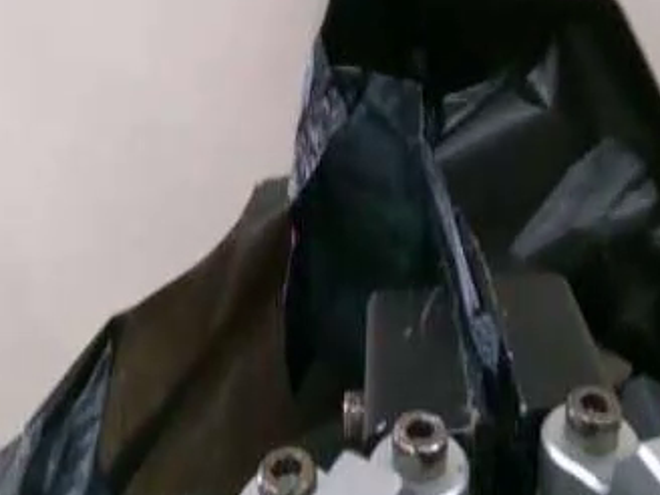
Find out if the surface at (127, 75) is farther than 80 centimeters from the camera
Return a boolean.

False

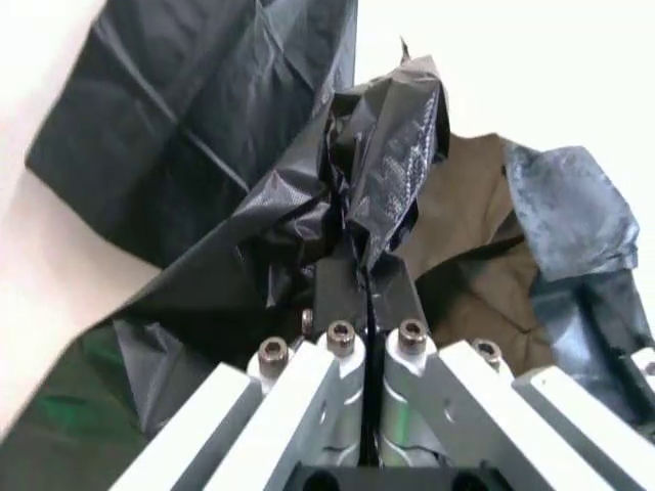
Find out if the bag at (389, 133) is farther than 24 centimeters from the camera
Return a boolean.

False

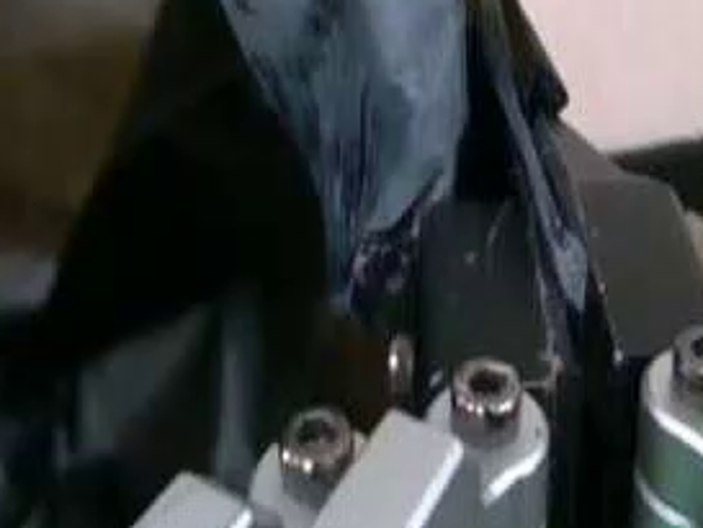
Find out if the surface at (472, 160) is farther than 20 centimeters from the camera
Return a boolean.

False

